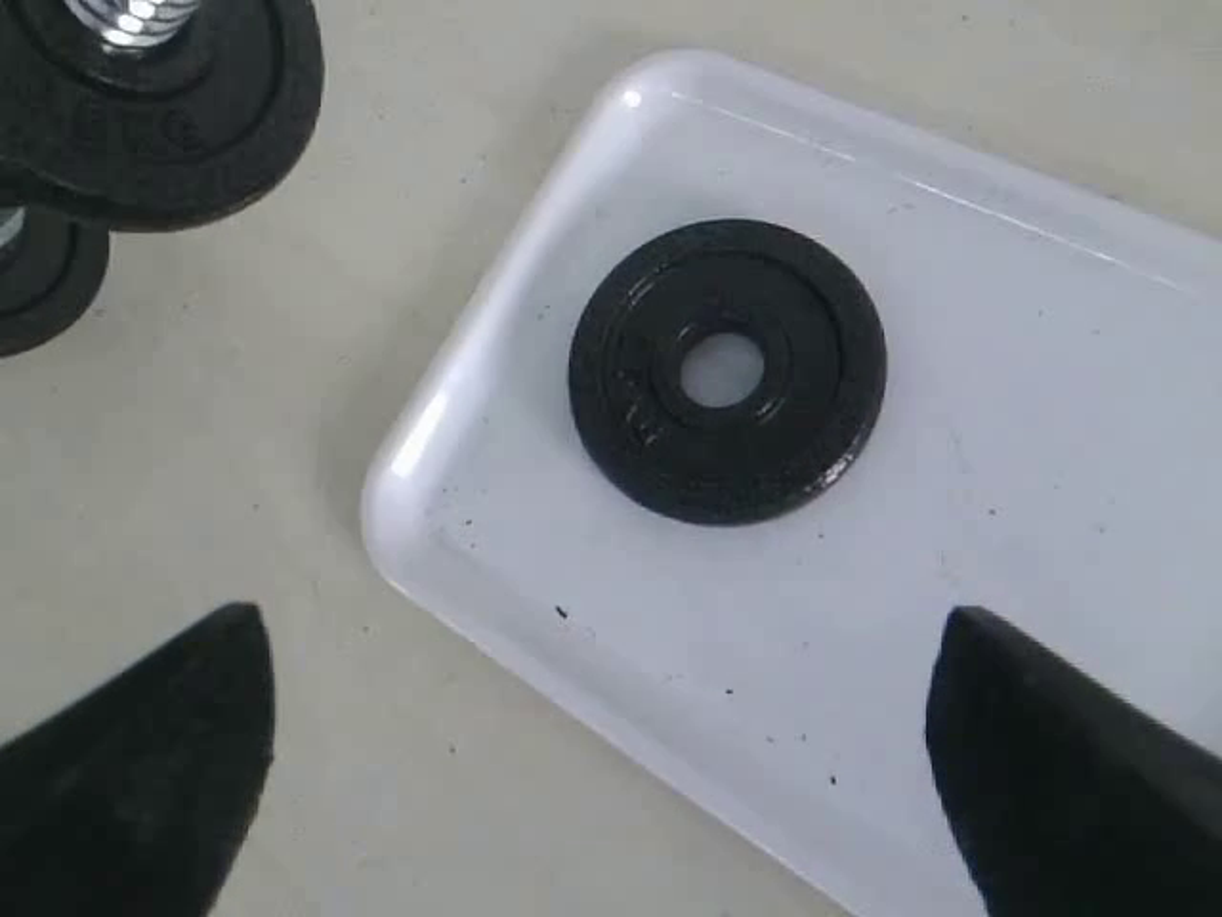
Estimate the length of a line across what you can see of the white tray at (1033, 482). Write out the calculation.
True size ≈ 20.0 cm
Edges: (679, 790), (1061, 184)
Apparent size = √((1061 − 679)² + (790 − 184)²) = 716 px
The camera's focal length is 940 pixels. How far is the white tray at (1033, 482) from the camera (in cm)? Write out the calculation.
Depth = focal length × true size / apparent size = 940 × 20.0 / 716 = 26.3 cm
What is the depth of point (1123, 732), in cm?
8.7
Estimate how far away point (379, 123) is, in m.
0.349
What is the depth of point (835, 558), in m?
0.264
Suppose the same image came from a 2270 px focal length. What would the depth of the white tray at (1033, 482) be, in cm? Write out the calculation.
Depth = focal length × true size / apparent size = 2270 × 20.0 / 716 = 63.4 cm
